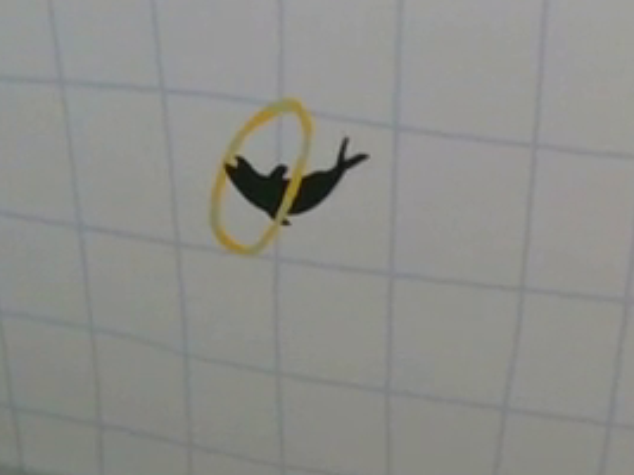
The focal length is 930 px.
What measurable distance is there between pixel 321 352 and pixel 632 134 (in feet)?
0.800

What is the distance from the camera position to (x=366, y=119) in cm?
54.5

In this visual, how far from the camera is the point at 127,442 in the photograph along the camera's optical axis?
699 millimetres

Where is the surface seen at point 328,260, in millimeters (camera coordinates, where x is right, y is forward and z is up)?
(9, 583, -14)

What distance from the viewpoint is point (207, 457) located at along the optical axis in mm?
673

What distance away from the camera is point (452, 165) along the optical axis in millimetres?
532

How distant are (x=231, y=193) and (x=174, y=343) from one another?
12.1 centimetres

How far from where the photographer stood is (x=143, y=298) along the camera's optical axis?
2.133 ft

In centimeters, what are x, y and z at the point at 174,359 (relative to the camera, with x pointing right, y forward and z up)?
(-9.5, 65.7, -8.5)

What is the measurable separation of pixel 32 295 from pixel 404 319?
274 millimetres

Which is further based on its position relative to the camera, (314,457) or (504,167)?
(314,457)

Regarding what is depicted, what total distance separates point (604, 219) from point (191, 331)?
0.948 feet

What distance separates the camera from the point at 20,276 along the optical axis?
687 mm

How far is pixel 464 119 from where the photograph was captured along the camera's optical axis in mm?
521

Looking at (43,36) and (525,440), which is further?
(43,36)

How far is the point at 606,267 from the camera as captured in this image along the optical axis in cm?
51.2

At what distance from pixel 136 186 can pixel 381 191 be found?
165 mm

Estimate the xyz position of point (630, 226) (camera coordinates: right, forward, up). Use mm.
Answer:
(173, 499, 7)

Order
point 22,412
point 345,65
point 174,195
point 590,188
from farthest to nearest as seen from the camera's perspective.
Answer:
point 22,412 → point 174,195 → point 345,65 → point 590,188

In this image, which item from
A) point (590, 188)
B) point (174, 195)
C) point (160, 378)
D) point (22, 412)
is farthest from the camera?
point (22, 412)

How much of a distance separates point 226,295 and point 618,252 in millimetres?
256

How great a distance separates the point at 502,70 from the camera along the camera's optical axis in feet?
1.653

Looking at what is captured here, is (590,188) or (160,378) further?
(160,378)
